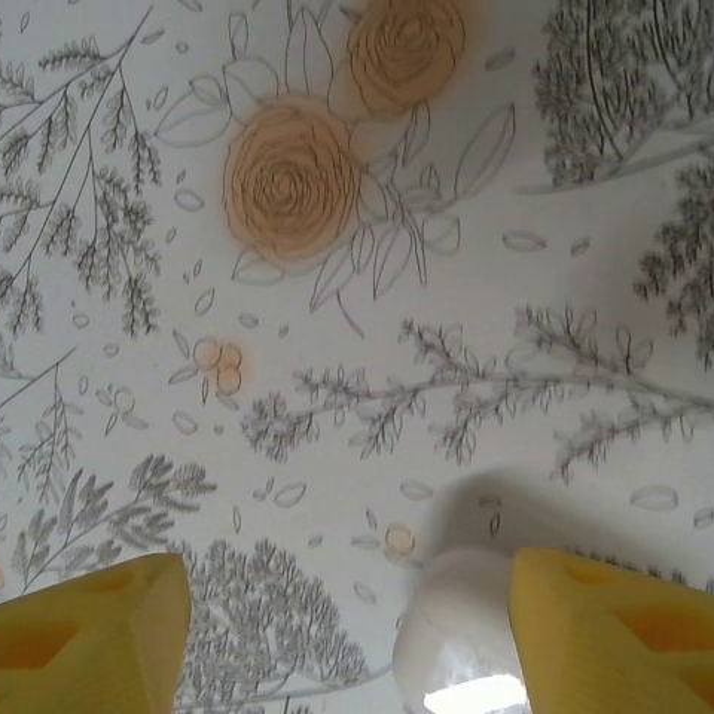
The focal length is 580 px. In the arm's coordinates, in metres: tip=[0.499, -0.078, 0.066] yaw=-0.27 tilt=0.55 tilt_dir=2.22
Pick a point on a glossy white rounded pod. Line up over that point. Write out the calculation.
Glossy white rounded pod: pixel (457, 640)
Spot straight below the gripper: (440, 483)
Gap right in the image: about 0.010 m
Gap up in the image: about -0.025 m
Image right, in the arm's axes = (cos(yaw), sin(yaw)) = (cos(-0.27), sin(-0.27)) = (0.964, -0.267)
Image up, in the arm's axes = (-sin(yaw), cos(yaw)) = (0.267, 0.964)
Move = gap right * image right + gap up * image up = 0.010 * (0.964, -0.267) + (-0.025) * (0.267, 0.964) = (0.003, -0.027) m
Target = tip + move = (0.499, -0.078) + (0.003, -0.027) = (0.502, -0.105) m
Distance to move = sqrt(0.003^2 + (-0.027)^2) = 0.027 m
Lined up to begin with (within 0.02 m)? 0.027 >= 0.02, so no
